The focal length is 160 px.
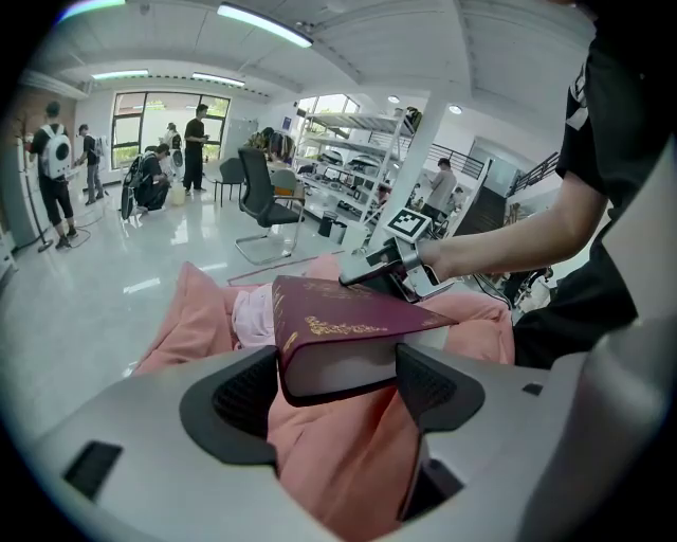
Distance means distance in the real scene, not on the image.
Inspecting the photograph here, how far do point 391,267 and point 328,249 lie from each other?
79.36 inches

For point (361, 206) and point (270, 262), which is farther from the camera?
point (361, 206)

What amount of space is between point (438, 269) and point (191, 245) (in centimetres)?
213.3

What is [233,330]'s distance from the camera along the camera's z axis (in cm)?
44.7

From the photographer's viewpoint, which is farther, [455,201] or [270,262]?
[455,201]

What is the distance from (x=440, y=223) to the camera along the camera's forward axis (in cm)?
382.3

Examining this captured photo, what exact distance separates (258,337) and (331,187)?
280.8 cm

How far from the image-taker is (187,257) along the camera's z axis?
4.132 ft

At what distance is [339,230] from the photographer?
244.5 centimetres

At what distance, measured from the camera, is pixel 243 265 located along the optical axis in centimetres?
143.7

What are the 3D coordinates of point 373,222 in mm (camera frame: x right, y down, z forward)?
(699, -838, 2856)

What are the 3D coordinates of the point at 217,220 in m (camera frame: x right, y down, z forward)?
(-1.724, -0.691, 1.975)

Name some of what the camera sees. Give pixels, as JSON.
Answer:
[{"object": "maroon gold-stamped book", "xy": [348, 328]}, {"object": "distant pale metal shelving", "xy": [348, 159]}]

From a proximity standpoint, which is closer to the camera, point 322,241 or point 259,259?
point 259,259

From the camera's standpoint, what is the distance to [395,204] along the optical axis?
2.465m

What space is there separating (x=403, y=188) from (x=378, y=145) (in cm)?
80.0

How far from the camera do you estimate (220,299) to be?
0.450 meters

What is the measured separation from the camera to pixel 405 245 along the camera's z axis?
0.251 m
